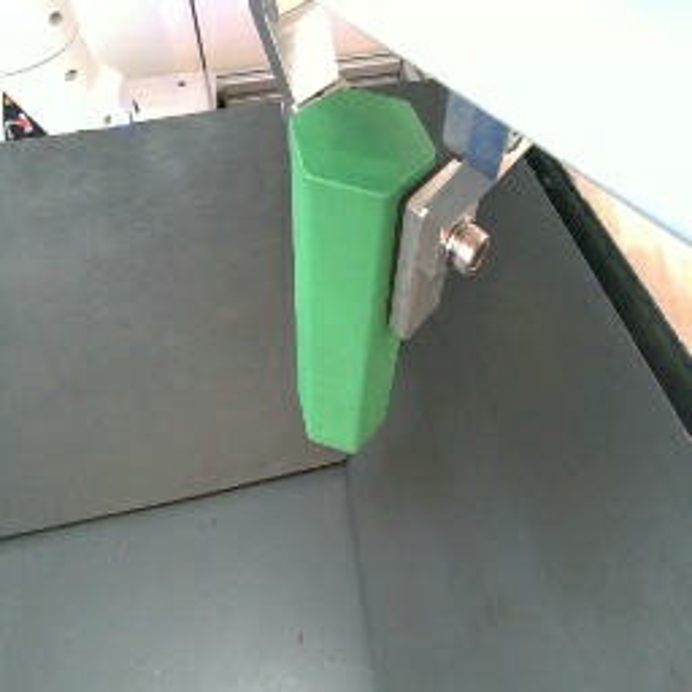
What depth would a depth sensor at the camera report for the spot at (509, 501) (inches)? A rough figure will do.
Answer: That's 9 inches.
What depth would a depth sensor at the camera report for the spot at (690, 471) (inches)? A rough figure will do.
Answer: That's 7 inches.
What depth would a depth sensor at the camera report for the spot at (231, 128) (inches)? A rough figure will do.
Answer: That's 12 inches.
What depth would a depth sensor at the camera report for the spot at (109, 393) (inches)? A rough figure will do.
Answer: That's 12 inches.
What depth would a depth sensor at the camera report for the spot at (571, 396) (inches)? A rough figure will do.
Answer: That's 9 inches.
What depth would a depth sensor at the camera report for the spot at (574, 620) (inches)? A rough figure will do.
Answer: That's 8 inches.
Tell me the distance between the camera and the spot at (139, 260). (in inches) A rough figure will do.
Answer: Its depth is about 12 inches.
